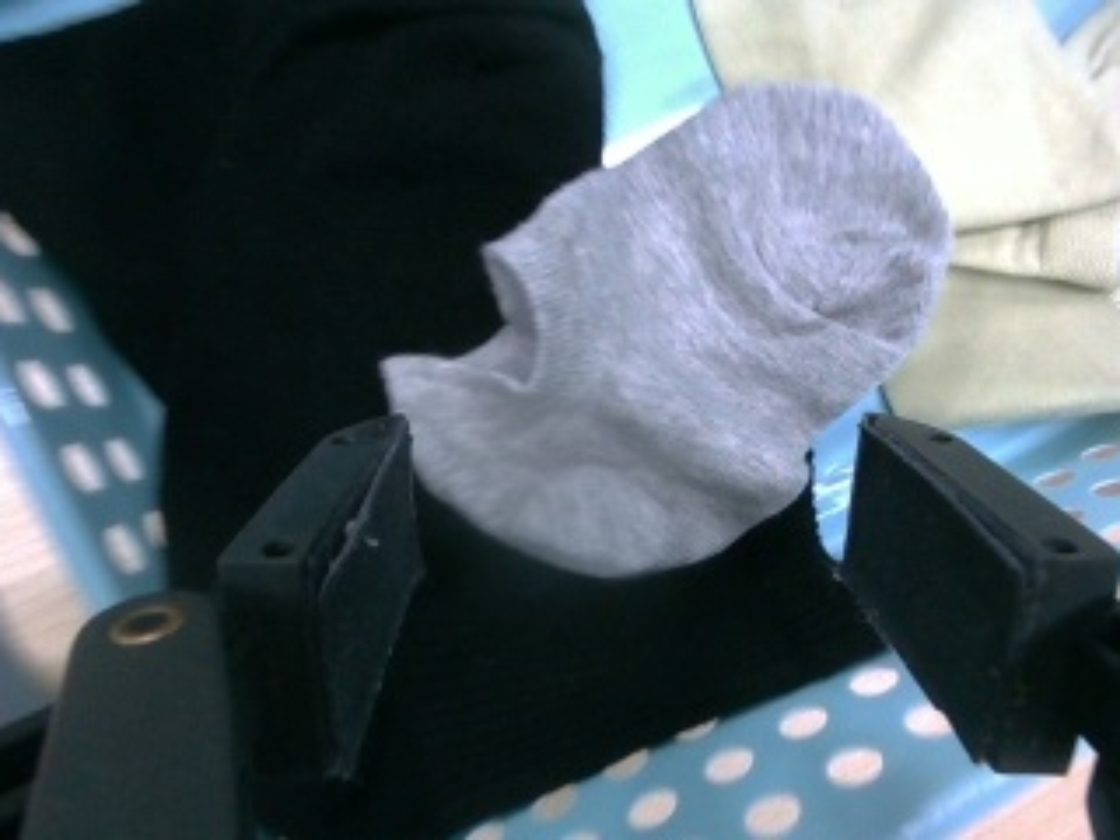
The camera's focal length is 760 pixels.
<question>Is it wrong to say that the soft grey knitted sock @ (715, 278) sits right of the beige sock @ (1037, 351) from the camera's point of view?</question>
<answer>Yes.</answer>
<question>If the beige sock @ (1037, 351) and the soft grey knitted sock @ (715, 278) traded places, would the soft grey knitted sock @ (715, 278) then be on the right or left of the beige sock @ (1037, 351) in the photo?</question>
<answer>Right.</answer>
